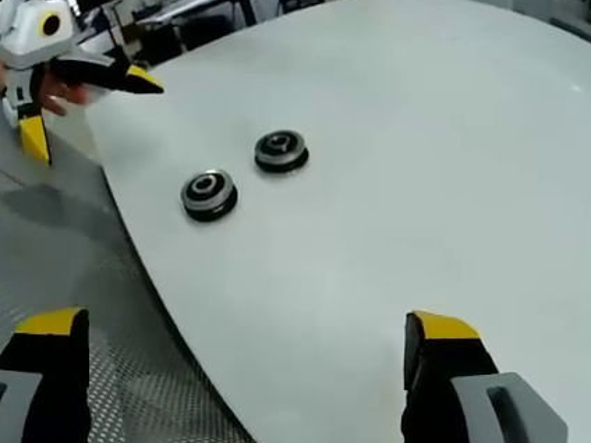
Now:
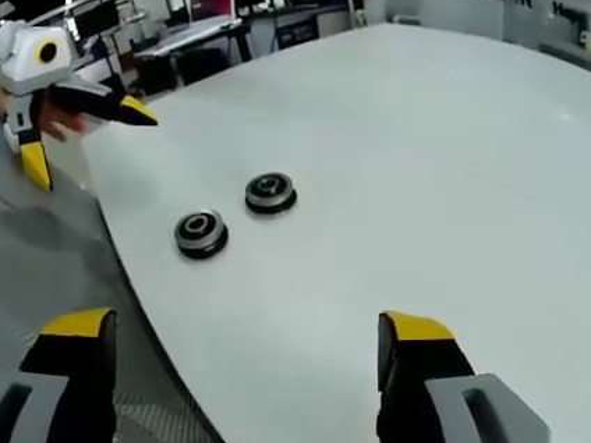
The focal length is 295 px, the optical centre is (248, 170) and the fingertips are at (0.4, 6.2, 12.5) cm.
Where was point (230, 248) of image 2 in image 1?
[239, 209]
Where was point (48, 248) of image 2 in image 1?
[49, 223]
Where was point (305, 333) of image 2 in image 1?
[318, 302]
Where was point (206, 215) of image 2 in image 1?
[214, 174]
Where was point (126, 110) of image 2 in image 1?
[131, 79]
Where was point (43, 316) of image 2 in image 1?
[41, 297]
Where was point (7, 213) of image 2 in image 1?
[6, 189]
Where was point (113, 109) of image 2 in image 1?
[118, 78]
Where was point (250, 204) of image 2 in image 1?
[260, 162]
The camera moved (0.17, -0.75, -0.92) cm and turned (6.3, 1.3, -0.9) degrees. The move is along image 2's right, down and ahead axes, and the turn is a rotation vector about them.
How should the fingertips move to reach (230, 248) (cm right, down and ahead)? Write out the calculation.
Match in image 1: (239, 209)
Lens distortion: small
Without the rotation = (239, 209) rotated by (-6.3, -1.3, 0.9) degrees = (231, 242)
Parallax in y = 242 - 248 = -6 px, too small to triangulate
Estimated depth: about 22.6 cm
Right of the camera = (x - centre x) * depth / focal length = (230 - 248) * 22.6 / 295 = -1.4 cm
Down from the camera = (y - centre y) * depth / focal length = (248 - 170) * 22.6 / 295 = 6.0 cm
Offset = (right, down, depth) - fingertips = (-1.4, 6.0, 22.6) - (0.4, 6.2, 12.5) = (-1.8, -0.2, 10.1) cm
Would closing now pinch that exact spot? no
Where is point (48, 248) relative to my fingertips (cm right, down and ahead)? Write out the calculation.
Match in image 1: (49, 223)
Lens distortion: too large to triangulate
Estimated depth: about 20.7 cm
Right of the camera: about -17.3 cm
Down from the camera: about 6.7 cm
Offset = (right, down, depth) - fingertips = (-17.3, 6.7, 20.7) - (0.4, 6.2, 12.5) = (-17.7, 0.5, 8.2) cm
Would closing now pinch that exact spot? no
